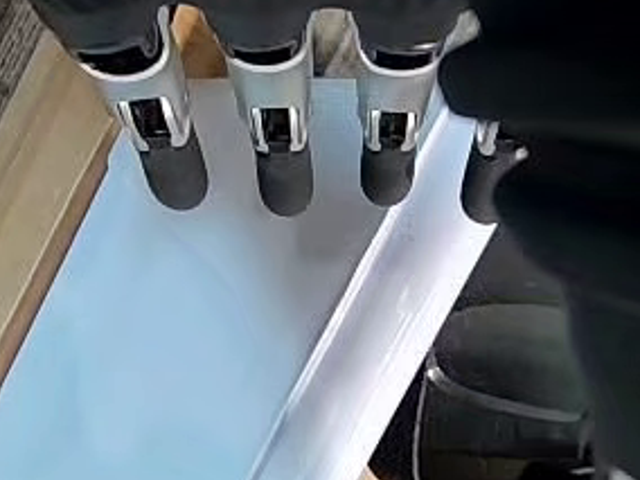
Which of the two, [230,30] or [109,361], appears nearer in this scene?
[230,30]

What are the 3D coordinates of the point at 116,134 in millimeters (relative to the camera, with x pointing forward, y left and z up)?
(468, 130, 66)

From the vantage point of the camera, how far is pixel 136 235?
386mm

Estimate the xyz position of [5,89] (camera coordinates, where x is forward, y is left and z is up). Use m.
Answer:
(0.601, 0.254, 0.119)

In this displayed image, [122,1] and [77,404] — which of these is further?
[77,404]

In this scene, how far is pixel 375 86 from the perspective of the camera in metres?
0.154

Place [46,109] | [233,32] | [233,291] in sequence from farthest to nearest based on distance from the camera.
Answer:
[46,109] > [233,291] > [233,32]

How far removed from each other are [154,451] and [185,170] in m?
0.158

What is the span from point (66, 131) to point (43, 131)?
0.115ft

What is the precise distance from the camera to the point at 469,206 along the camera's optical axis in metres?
0.171

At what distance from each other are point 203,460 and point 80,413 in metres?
0.133

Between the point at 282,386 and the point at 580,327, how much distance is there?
0.545 feet

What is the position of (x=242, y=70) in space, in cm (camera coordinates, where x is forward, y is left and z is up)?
(15.4, 1.6, 3.4)

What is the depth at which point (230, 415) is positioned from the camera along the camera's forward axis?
0.244m

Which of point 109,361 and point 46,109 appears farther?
point 46,109

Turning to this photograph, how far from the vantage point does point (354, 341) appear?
0.211 m

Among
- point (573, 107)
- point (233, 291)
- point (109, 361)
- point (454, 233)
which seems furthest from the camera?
point (109, 361)

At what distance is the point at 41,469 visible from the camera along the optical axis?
0.363 metres

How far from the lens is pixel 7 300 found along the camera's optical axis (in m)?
0.462

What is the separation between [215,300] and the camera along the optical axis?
0.289 m

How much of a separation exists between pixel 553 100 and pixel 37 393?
406mm

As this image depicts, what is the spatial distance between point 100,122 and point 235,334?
0.258 meters

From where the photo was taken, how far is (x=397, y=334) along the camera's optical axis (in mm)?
210
